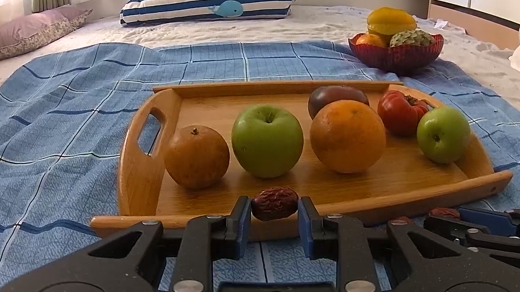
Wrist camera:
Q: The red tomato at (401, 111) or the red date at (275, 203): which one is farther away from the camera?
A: red tomato
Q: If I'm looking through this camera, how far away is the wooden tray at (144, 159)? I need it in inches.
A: 9.5
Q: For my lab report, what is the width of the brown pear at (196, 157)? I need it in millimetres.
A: 50
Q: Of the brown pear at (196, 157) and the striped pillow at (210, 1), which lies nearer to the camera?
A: brown pear
